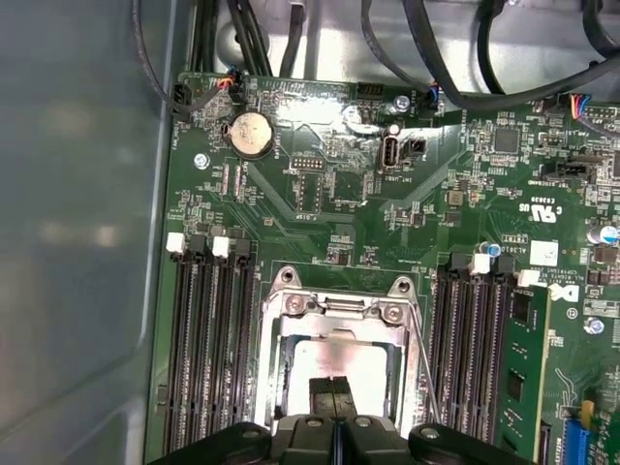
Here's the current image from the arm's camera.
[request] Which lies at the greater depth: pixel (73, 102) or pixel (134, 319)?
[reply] Pixel (134, 319).
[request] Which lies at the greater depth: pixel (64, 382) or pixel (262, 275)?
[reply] Pixel (262, 275).
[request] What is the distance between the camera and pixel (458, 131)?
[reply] 18.5 centimetres.
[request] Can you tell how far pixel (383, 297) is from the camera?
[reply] 18.0 centimetres.
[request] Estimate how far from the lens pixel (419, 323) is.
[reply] 18.2 centimetres.
